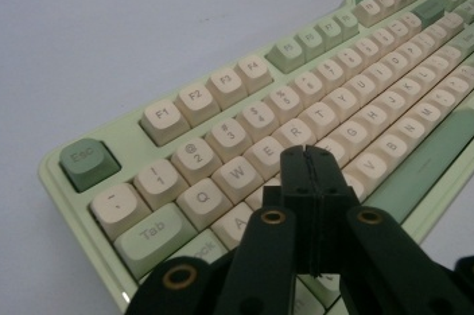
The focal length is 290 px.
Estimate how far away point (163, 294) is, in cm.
5.4
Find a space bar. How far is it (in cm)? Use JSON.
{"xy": [397, 197], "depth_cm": 13.7}
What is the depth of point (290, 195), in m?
0.077
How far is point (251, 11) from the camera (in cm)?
26.7
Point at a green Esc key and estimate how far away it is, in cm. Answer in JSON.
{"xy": [88, 162], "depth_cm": 12.2}
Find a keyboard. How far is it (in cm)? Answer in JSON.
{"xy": [393, 85], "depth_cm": 18.3}
